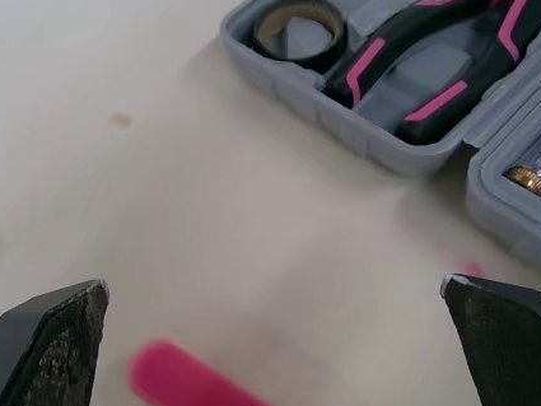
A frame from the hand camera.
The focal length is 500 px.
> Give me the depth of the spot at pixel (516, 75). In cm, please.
~19.3 centimetres
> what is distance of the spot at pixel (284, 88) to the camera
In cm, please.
~21.1 centimetres
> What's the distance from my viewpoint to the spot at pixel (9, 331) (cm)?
~6.7 centimetres
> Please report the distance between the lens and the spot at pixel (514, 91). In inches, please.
~7.4 inches
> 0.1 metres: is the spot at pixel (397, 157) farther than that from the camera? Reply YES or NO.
YES
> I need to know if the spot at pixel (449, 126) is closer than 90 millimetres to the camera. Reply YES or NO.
NO
